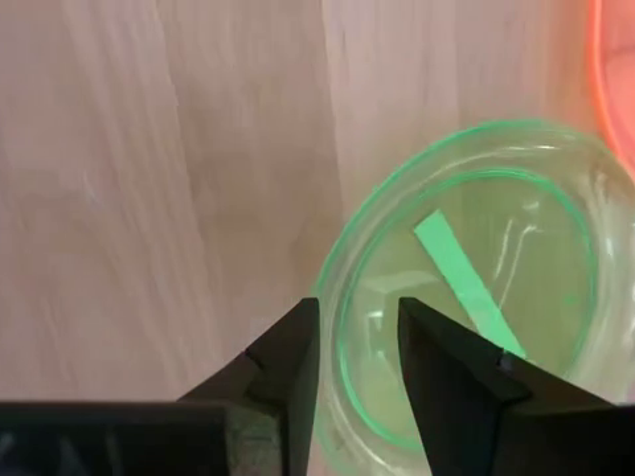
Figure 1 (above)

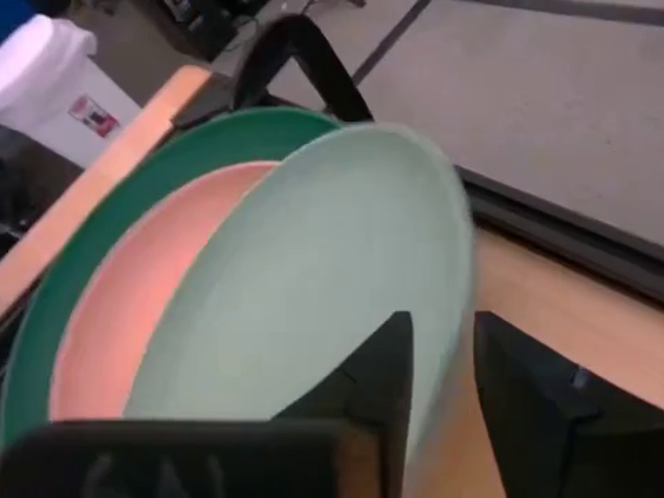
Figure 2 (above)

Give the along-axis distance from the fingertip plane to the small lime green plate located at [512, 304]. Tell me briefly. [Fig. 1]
About 6.6 cm along the axis.
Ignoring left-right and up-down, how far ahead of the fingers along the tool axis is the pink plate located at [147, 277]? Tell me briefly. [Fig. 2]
Approximately 16.5 cm.
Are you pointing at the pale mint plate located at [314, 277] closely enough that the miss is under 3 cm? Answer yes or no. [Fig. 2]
no
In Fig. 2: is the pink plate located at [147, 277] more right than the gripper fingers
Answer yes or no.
no
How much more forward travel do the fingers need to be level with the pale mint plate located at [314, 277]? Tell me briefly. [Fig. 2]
8.3 cm along the approach axis.
